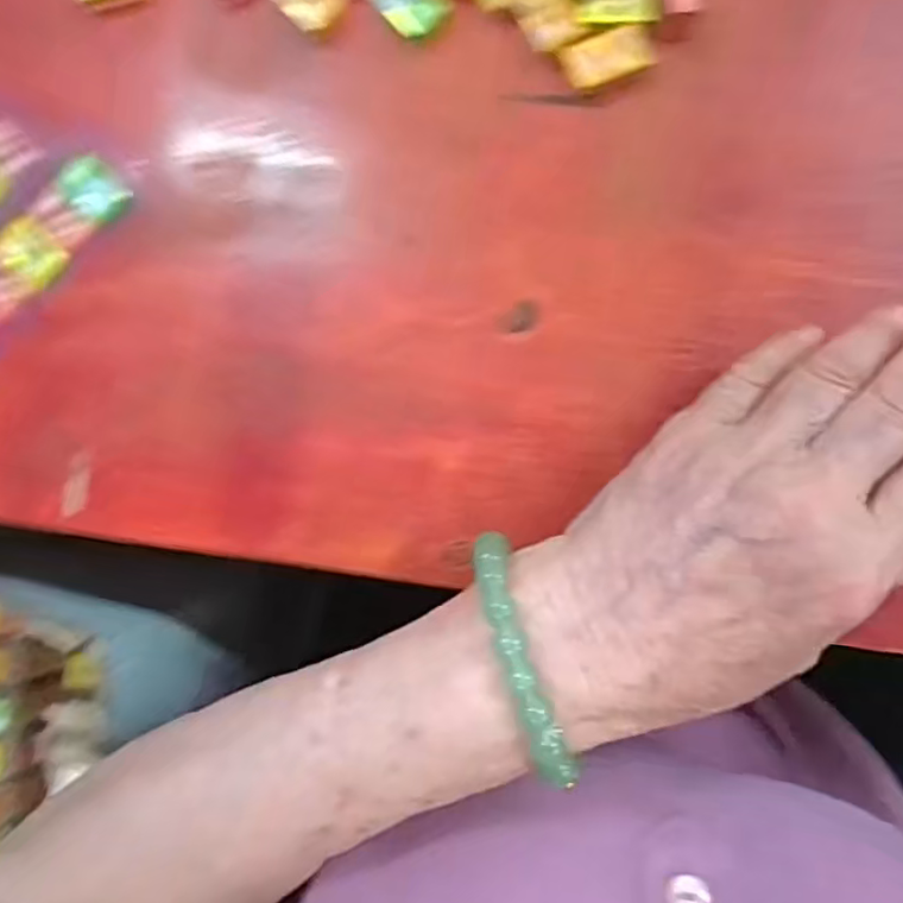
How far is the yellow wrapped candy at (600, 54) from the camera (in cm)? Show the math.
Edges: (563, 74), (651, 39)
True span: about 3.4 cm
Span in the image = sqrt((651 - 563)^2 + (74 - 39)^2) = 95 px
Focal length: about 720 px
Distance from the camera = focal length * true span / span in the image = 720 * 3.4 / 95 = 25.8 cm
